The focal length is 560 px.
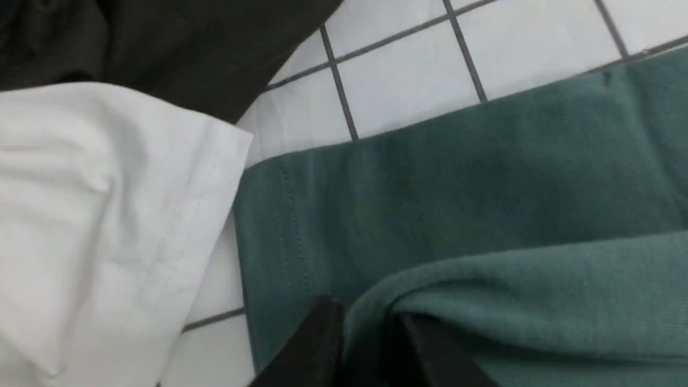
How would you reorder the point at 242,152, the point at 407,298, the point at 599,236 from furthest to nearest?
the point at 242,152 > the point at 599,236 > the point at 407,298

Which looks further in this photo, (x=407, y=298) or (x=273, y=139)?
(x=273, y=139)

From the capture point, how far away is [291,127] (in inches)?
8.38

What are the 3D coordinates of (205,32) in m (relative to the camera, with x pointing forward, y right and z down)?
(0.188, -0.046, -0.054)

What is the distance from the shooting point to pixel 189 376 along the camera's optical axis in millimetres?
203

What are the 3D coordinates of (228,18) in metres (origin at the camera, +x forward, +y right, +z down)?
(0.188, -0.039, -0.058)

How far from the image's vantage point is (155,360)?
19.6 cm

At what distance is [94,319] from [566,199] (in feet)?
0.529

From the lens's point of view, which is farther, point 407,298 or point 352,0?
point 352,0

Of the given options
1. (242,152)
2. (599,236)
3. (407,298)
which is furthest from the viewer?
(242,152)

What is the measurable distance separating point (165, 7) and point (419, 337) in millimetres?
140

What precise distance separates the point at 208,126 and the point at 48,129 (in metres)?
0.048

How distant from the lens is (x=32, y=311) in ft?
0.626

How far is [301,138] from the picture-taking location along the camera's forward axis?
21.1cm

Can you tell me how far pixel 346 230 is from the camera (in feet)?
0.622

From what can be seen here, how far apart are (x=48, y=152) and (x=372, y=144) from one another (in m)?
0.104

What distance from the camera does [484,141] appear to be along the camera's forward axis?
18.2 centimetres

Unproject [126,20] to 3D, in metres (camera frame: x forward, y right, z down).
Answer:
(0.180, -0.069, -0.055)

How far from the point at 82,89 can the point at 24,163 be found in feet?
0.098

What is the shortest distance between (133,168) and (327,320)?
10.8cm

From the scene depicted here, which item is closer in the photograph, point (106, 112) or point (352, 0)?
point (106, 112)

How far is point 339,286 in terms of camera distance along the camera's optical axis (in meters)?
0.184

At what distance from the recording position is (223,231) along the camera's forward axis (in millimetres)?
206
